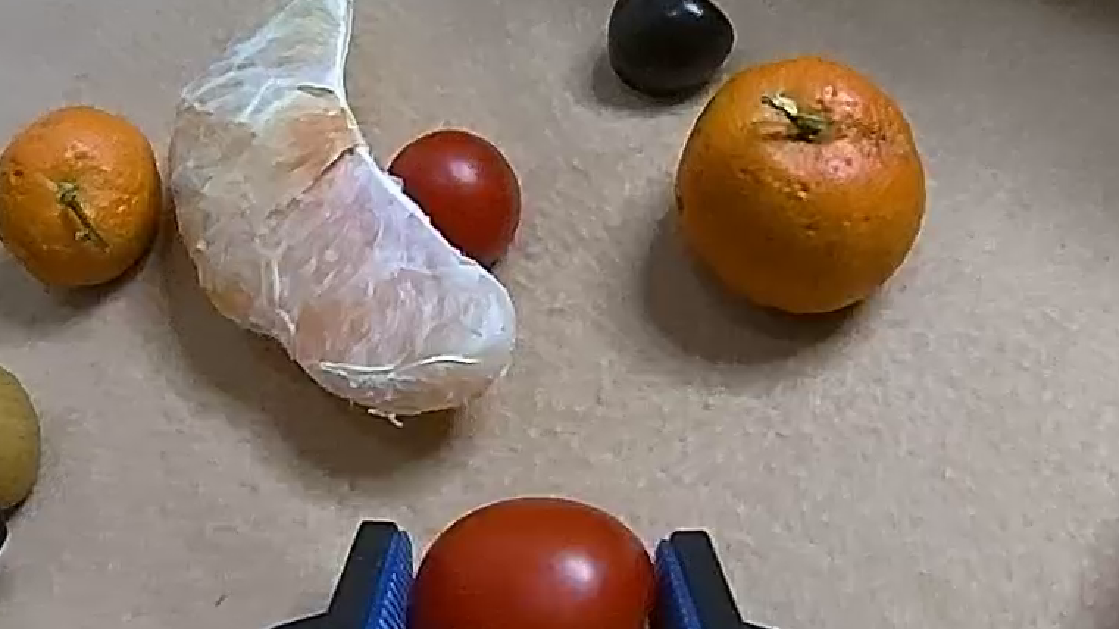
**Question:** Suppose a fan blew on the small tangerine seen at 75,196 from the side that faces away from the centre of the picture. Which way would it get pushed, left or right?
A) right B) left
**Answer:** A

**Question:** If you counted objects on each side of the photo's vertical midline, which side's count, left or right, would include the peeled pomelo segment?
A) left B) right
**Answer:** A

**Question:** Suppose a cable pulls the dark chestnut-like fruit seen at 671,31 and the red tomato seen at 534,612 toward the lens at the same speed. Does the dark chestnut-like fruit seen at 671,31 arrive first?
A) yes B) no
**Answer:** B

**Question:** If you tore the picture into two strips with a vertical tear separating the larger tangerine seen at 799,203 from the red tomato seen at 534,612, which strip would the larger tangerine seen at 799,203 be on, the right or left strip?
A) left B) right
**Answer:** B

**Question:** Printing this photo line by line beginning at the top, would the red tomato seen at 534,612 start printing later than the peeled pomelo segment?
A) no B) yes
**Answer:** B

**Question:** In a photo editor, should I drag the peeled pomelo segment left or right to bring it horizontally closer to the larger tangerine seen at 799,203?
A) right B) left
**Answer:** A

